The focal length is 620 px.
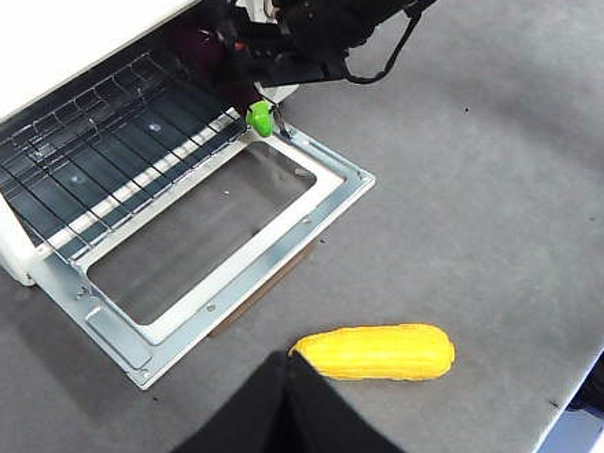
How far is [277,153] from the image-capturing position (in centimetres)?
67.6

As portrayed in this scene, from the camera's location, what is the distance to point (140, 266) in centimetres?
59.5

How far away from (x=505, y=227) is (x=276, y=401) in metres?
0.555

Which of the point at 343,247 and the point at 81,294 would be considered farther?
the point at 343,247

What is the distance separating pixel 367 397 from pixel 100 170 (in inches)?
13.54

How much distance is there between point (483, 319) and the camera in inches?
21.98

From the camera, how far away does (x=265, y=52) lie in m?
0.533

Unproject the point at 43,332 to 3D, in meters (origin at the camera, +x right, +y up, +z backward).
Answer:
(-0.233, -0.096, -0.555)

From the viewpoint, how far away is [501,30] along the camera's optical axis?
0.800 metres

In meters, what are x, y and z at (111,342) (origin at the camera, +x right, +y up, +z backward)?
(-0.152, -0.093, -0.492)

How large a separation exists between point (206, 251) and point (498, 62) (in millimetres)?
428

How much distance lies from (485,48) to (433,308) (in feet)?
1.237

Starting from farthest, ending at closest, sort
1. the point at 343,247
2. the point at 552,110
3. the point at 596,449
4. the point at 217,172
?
1. the point at 552,110
2. the point at 217,172
3. the point at 343,247
4. the point at 596,449

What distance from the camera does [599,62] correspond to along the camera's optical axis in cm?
76.2

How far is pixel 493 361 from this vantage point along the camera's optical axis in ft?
1.753

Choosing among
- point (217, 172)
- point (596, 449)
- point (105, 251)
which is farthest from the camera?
point (217, 172)

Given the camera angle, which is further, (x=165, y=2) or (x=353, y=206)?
(x=353, y=206)

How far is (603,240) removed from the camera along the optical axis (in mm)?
609

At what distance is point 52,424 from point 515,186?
49.3 centimetres

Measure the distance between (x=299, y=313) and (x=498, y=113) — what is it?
1.115 ft

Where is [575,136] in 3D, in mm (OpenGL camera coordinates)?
(296, 97, -691)

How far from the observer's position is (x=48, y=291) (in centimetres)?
52.4

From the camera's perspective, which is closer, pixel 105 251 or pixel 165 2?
pixel 165 2
